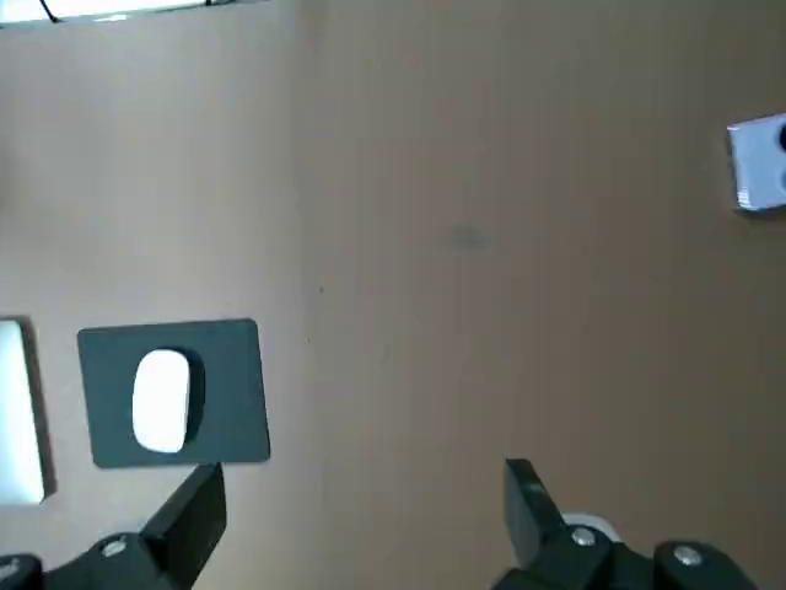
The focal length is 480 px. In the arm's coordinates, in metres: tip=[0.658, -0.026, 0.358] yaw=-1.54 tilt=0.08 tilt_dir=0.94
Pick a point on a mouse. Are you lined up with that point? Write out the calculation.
Mouse: pixel (162, 381)
Where the gripper would land: (408, 325)
Gap right in the image ≈ -0.265 m
Gap up in the image ≈ -0.058 m
Image right, in the arm's axes = (cos(yaw), sin(yaw)) = (cos(-1.54), sin(-1.54)) = (0.031, -1.000)
Image up, in the arm's axes = (-sin(yaw), cos(yaw)) = (1.000, 0.031)
Move = gap right * image right + gap up * image up = -0.265 * (0.031, -1.000) + (-0.058) * (1.000, 0.031) = (-0.066, 0.263) m
New position = tip + move = (0.658, -0.026) + (-0.066, 0.263) = (0.592, 0.237) m
Length of the move = sqrt((-0.066)^2 + 0.263^2) = 0.271 m
Lined up (within 0.02 m)? 0.271 >= 0.02, so no
